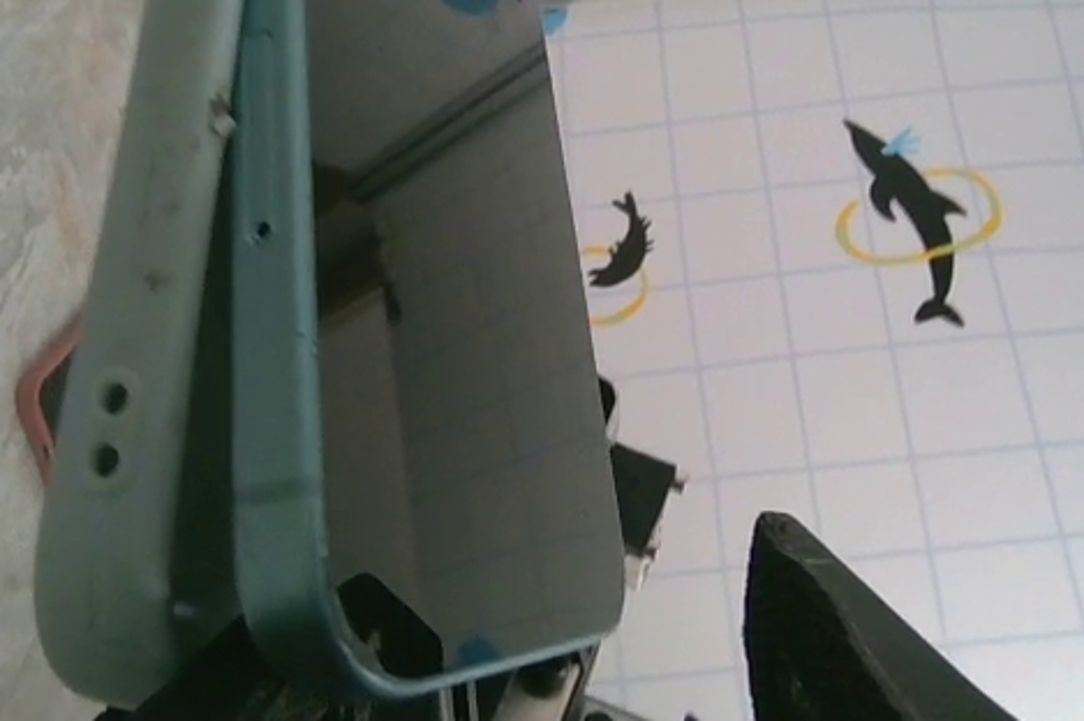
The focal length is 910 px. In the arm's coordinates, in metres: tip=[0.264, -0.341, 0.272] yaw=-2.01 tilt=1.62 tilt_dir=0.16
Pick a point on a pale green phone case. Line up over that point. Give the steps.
Pale green phone case: at (160, 273)
Where the gripper would land: left of the picture
Error right in the picture ~ -0.031 m, ignoring height (the point only appears right of the landing spot because of the viewpoint)
Error up in the picture ~ -0.026 m
Picture right, in the arm's axes = (cos(yaw), sin(yaw)) = (cos(-2.01), sin(-2.01)) = (-0.425, -0.905)
Picture up, in the arm's axes = (-sin(yaw), cos(yaw)) = (0.905, -0.425)
Move = error right * picture right + error up * picture up = -0.031 * (-0.425, -0.905) + (-0.026) * (0.905, -0.425) = (-0.010, 0.039) m
Target = tip + move = (0.264, -0.341) + (-0.010, 0.039) = (0.254, -0.302) m
Length of the move = sqrt((-0.010)**2 + 0.039**2) = 0.040 m
Lined up before moving (within 0.02 m)? 0.040 >= 0.02, so no
